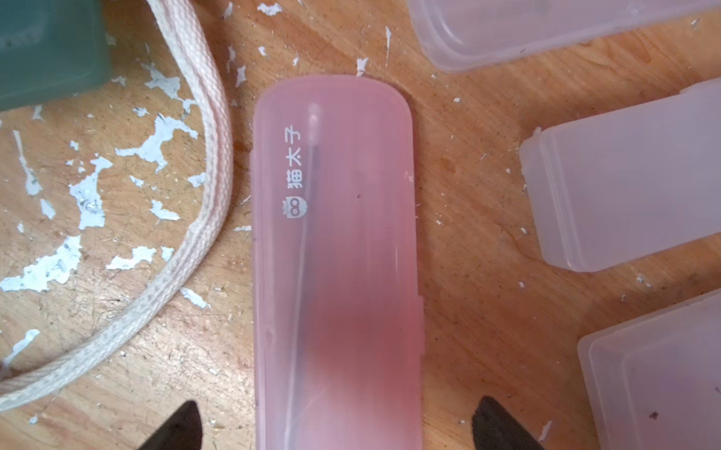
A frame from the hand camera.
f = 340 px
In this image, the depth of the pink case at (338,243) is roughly 0.16 m.
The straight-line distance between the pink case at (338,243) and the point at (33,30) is 0.13 m.
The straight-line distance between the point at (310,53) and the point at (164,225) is 0.11 m.
